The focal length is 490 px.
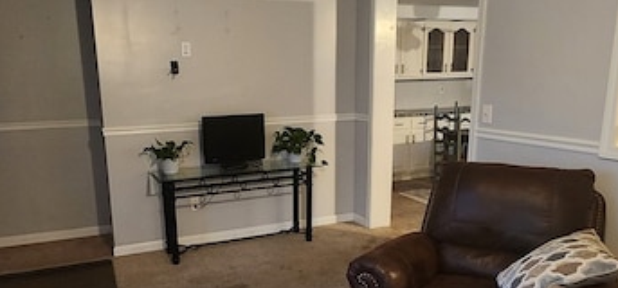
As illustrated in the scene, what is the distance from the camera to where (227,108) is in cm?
408

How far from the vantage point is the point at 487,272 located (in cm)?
233

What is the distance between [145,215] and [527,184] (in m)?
2.83

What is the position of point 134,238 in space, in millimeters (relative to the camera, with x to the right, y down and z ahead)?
(-1433, 777, 3841)

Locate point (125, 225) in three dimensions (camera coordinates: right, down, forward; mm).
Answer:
(-1488, 666, 3800)

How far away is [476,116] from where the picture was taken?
3188mm

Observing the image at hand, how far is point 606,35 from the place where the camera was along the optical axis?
2445mm

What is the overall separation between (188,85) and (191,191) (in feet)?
2.83

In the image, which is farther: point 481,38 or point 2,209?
point 2,209

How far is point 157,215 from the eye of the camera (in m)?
3.90

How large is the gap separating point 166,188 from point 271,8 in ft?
5.58

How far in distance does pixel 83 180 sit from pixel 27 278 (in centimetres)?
112

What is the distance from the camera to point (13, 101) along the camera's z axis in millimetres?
3914

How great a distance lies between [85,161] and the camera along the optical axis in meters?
4.22

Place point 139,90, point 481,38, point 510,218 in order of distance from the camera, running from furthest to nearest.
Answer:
1. point 139,90
2. point 481,38
3. point 510,218

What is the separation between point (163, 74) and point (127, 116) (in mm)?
426

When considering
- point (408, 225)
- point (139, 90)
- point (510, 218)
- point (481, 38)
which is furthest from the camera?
point (408, 225)

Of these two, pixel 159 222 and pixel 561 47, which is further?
pixel 159 222

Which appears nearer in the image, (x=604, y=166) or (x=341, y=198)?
(x=604, y=166)

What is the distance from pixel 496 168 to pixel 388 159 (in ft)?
6.46

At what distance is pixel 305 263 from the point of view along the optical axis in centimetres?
362

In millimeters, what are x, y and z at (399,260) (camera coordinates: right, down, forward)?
(397, 524, 2151)

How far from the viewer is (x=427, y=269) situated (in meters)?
2.31
